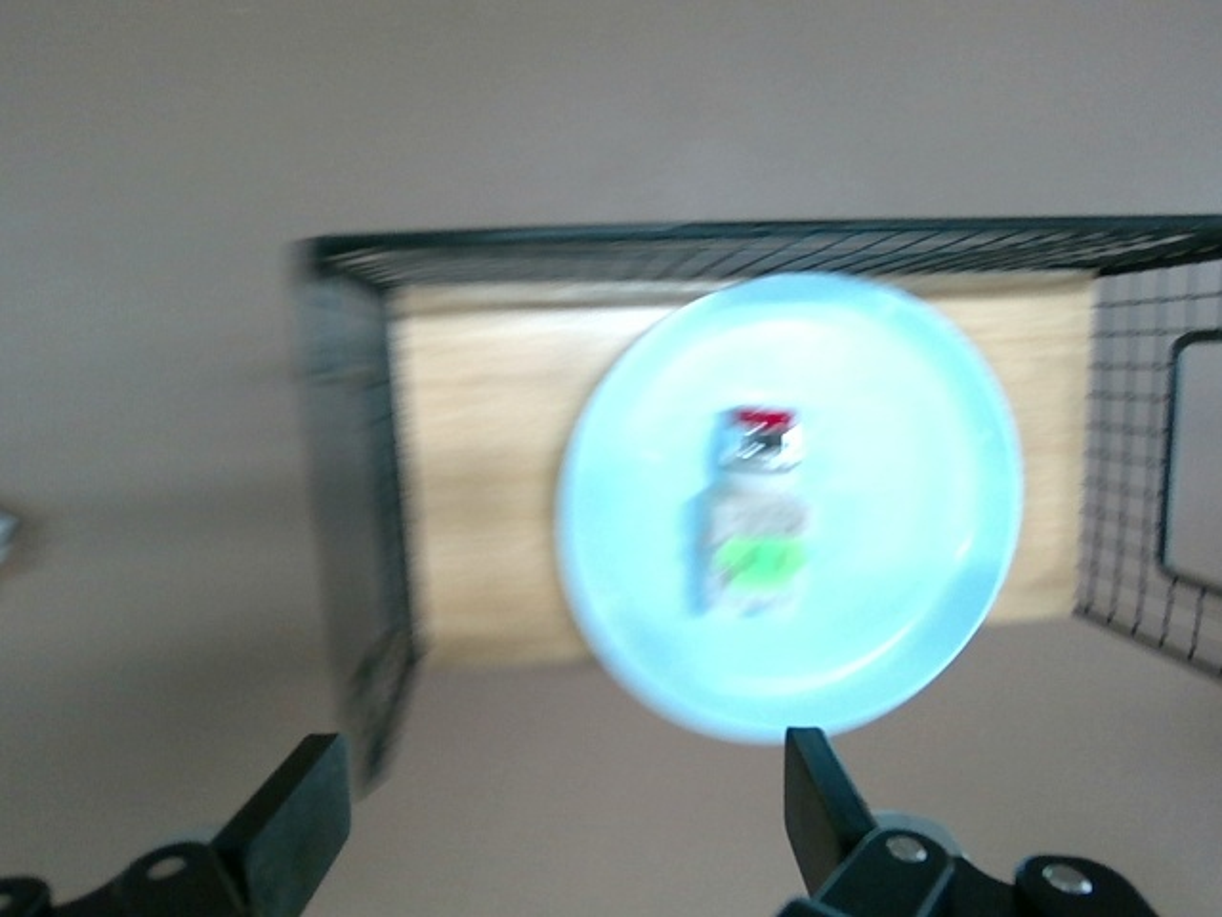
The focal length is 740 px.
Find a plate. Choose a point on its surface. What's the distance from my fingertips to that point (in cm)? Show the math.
Where the fingertips would meet: at (570, 746), depth ≈ 16.4 cm
Plate: at (909, 486), depth ≈ 32.2 cm
Forward = object depth - fingertip depth = 32.2 - 16.4 = 15.8 cm
Right of the fingertips ≈ 13.8 cm
Down from the fingertips ≈ -5.4 cm
Straight-line distance = √(forward² + right² + down²) = √(15.8² + 13.8² + (-5.4)²) = 21.7 cm
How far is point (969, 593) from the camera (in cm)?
32.5
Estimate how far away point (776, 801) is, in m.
0.511
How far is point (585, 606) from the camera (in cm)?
30.6
